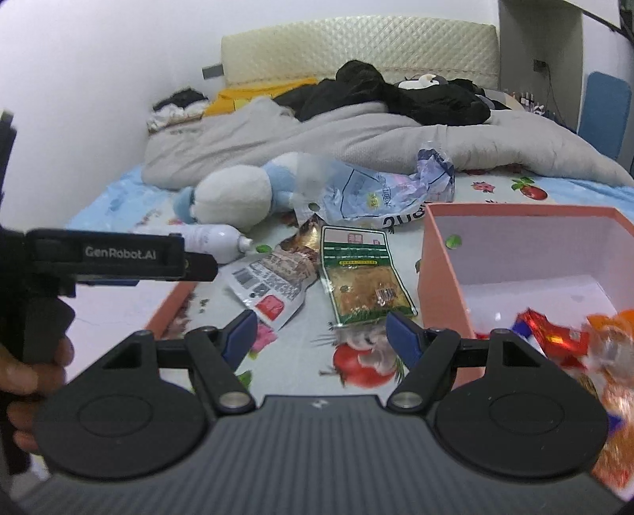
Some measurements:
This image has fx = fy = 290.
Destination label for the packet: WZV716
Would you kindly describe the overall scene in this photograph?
A black gripper is positioned above a surface with a fruit-patterned cover, on which several packets, a white bottle and a blue and white plush item are lying. An open box with a pinkish-orange rim stands on the right and holds brightly wrapped items. Behind them is a bed with a grey blanket, dark clothing and a cream quilted headboard.
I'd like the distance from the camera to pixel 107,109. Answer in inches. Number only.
47
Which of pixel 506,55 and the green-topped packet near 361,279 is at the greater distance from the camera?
pixel 506,55
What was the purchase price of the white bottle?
The price of the white bottle cannot be determined from the photograph.
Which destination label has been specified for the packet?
The specified destination label is WZV716.
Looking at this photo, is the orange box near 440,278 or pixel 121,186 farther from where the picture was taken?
pixel 121,186
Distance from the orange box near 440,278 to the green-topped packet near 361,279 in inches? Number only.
5
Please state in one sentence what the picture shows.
The picture shows a black gripper facing assorted packets and an open box on a patterned surface, with an unmade bed in the background.
